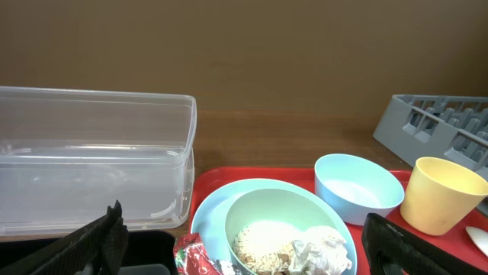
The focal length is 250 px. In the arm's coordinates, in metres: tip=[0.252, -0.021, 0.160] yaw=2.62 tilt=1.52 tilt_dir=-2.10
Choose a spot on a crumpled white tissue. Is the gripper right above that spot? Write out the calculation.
Crumpled white tissue: pixel (320, 250)
Where the gripper would land: below the picture
Offset right in the picture ≈ 0.076 m
Offset up in the picture ≈ 0.069 m
Picture right, in the arm's axes = (cos(yaw), sin(yaw)) = (cos(2.62), sin(2.62)) = (-0.867, 0.498)
Picture up, in the arm's axes = (-sin(yaw), cos(yaw)) = (-0.498, -0.867)
Move = offset right × picture right + offset up × picture up = 0.076 × (-0.867, 0.498) + 0.069 × (-0.498, -0.867) = (-0.100, -0.022) m
Target = tip + move = (0.252, -0.021) + (-0.100, -0.022) = (0.152, -0.043) m
Length of the move = √((-0.100)² + (-0.022)²) = 0.102 m
Lined up (within 0.02 m)? 0.102 ≥ 0.02, so no
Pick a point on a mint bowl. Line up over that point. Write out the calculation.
Mint bowl: pixel (271, 206)
Where the gripper would land: below the picture
Offset right in the picture ≈ 0.047 m
Offset up in the picture ≈ 0.156 m
Picture right, in the arm's axes = (cos(yaw), sin(yaw)) = (cos(2.62), sin(2.62)) = (-0.867, 0.498)
Picture up, in the arm's axes = (-sin(yaw), cos(yaw)) = (-0.498, -0.867)
Move = offset right × picture right + offset up × picture up = 0.047 × (-0.867, 0.498) + 0.156 × (-0.498, -0.867) = (-0.118, -0.112) m
Target = tip + move = (0.252, -0.021) + (-0.118, -0.112) = (0.134, -0.133) m
Length of the move = √((-0.118)² + (-0.112)²) = 0.163 m
Lined up before the move (within 0.02 m)? 0.163 ≥ 0.02, so no
